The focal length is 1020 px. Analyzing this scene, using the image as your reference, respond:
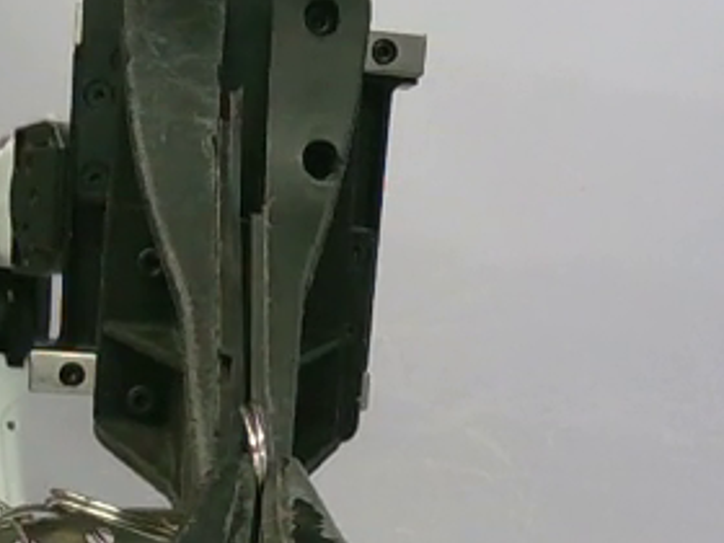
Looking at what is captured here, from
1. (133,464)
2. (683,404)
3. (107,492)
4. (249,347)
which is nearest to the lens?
(249,347)

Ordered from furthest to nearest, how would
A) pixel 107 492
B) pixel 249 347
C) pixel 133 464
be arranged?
pixel 107 492 → pixel 133 464 → pixel 249 347

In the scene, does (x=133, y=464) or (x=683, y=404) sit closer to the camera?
(x=133, y=464)

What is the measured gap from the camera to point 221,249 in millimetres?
185

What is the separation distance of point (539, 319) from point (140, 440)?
64.1 cm

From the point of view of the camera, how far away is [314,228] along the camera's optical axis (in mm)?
193

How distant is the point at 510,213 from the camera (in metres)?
0.796

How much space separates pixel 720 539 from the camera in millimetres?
873

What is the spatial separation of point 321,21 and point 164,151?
0.046 m

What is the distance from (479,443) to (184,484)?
67.2 centimetres

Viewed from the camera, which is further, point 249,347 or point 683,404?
point 683,404

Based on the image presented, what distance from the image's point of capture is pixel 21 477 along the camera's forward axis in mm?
540

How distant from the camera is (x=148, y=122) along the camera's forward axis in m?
0.198

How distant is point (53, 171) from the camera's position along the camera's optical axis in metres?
0.348

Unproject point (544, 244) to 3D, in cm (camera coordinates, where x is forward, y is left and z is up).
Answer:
(80.5, -13.9, 1.9)

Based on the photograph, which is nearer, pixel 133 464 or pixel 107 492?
pixel 133 464

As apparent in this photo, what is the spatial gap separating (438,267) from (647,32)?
23.1 centimetres

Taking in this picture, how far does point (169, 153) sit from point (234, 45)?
0.029 metres

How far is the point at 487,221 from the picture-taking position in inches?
31.31

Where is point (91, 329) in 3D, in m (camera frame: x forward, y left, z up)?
(0.229, 0.063, -0.013)

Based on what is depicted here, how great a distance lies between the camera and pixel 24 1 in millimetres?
715

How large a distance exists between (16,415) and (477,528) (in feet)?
1.426

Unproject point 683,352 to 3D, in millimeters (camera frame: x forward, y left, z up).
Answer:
(837, -257, -67)
